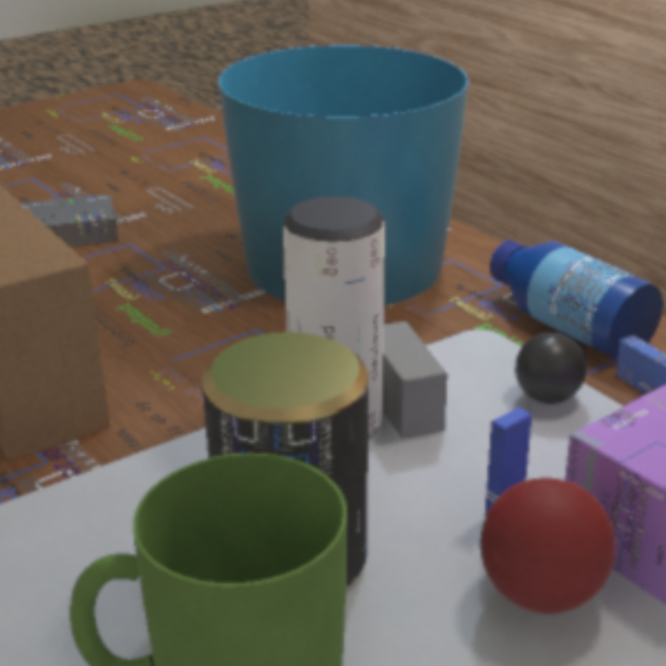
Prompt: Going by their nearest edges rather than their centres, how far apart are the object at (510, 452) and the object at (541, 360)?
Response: about 8.7 cm

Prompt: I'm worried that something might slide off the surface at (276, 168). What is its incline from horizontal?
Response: about 86°

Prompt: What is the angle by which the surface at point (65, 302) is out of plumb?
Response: about 0°

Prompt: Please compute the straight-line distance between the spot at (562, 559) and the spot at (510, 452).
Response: about 8.4 cm

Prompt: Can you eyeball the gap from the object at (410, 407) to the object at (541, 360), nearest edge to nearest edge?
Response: about 5.1 cm

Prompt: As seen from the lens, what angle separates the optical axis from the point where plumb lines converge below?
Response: about 61°

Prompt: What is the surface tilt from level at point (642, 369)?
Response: about 89°

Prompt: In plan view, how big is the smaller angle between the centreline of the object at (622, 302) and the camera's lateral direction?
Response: about 52°

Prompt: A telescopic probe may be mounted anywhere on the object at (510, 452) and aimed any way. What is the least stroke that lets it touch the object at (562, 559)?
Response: about 2.4 cm

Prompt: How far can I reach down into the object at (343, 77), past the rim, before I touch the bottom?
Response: about 13.8 cm

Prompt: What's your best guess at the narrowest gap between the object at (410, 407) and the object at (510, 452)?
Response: about 7.3 cm

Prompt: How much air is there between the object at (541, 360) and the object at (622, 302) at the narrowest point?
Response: about 3.2 cm

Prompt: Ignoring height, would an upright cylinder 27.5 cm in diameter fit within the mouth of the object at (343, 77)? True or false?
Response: false

